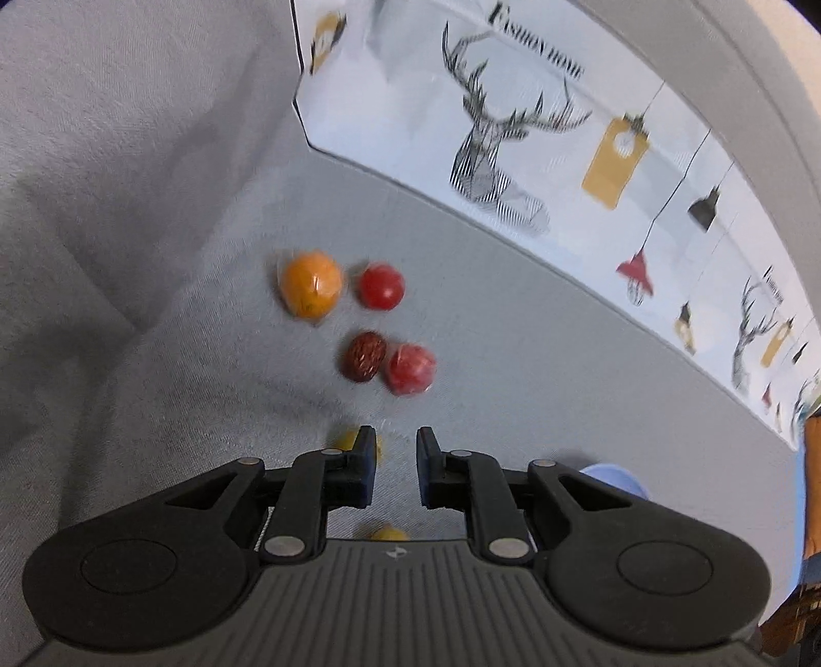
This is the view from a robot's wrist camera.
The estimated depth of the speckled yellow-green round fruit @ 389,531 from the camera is 199 millimeters.
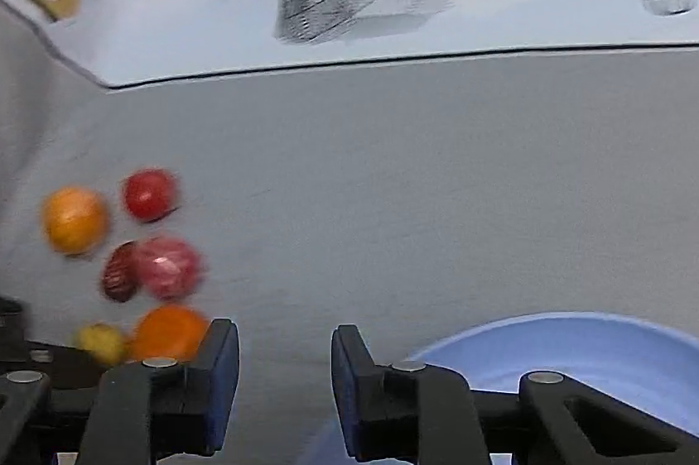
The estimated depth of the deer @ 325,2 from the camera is 431 millimeters.
